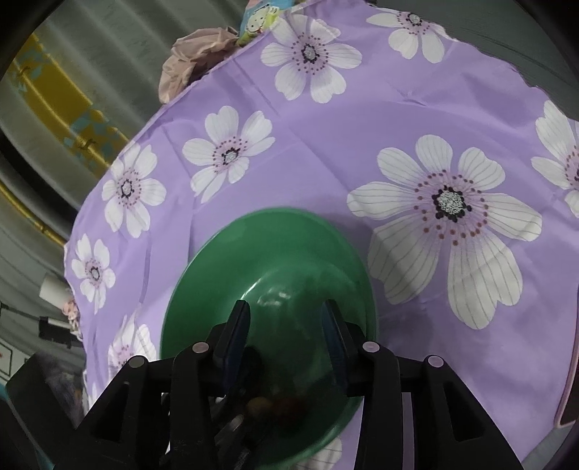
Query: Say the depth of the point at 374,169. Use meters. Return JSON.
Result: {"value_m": 0.272}
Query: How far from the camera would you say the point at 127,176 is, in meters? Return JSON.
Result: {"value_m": 0.465}
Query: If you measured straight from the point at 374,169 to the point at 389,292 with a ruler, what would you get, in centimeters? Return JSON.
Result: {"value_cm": 17.2}
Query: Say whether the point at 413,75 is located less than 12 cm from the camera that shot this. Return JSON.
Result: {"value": false}
